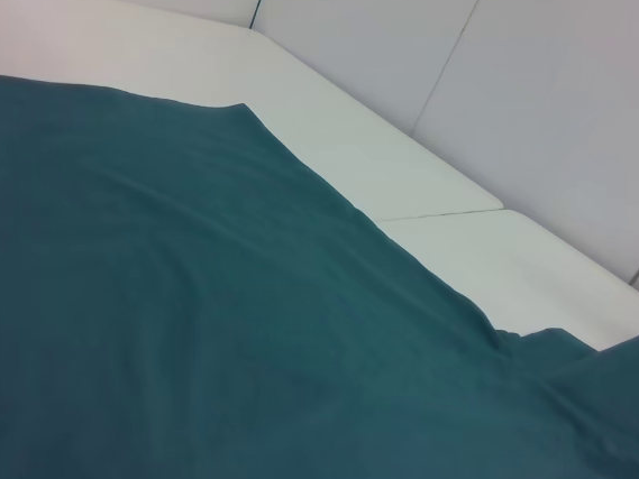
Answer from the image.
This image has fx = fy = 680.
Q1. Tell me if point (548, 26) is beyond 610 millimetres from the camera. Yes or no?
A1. yes

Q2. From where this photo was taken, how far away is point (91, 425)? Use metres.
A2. 0.331

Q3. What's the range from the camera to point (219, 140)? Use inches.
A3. 27.5

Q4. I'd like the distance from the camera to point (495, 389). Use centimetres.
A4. 50.7

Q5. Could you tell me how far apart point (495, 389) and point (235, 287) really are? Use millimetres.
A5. 205

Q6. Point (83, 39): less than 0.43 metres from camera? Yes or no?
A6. no

